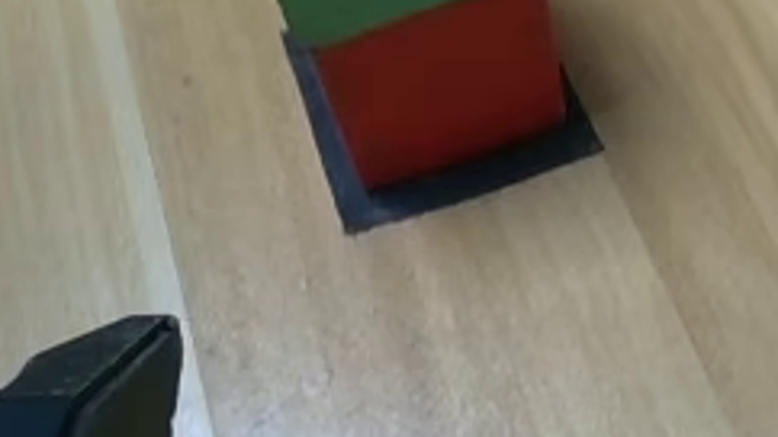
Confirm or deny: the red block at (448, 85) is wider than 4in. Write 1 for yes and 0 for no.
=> 0
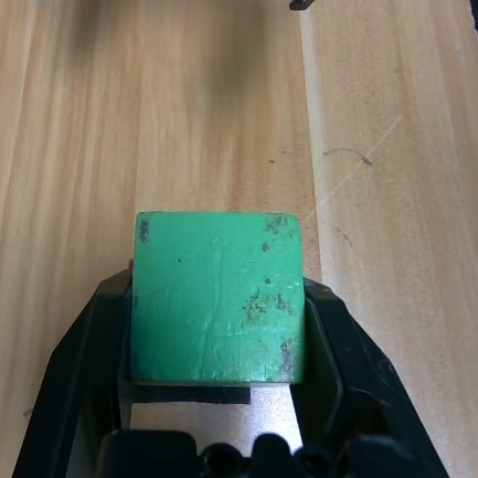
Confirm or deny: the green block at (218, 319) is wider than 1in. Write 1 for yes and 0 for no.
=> 1
